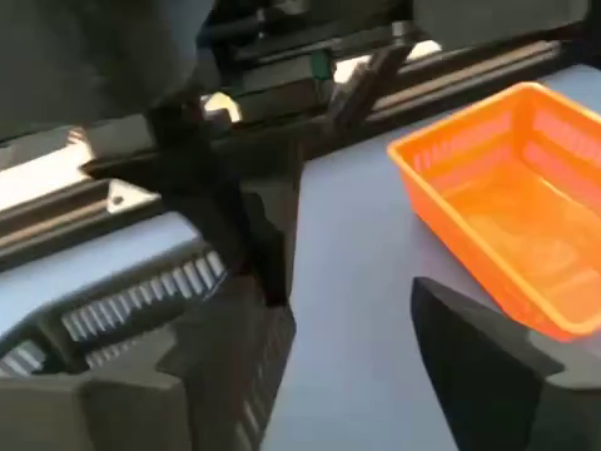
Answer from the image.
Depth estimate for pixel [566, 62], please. Its depth is about 369 millimeters.
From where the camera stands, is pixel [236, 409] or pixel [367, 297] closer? It's pixel [236, 409].
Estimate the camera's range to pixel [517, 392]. About 62 millimeters from the camera.
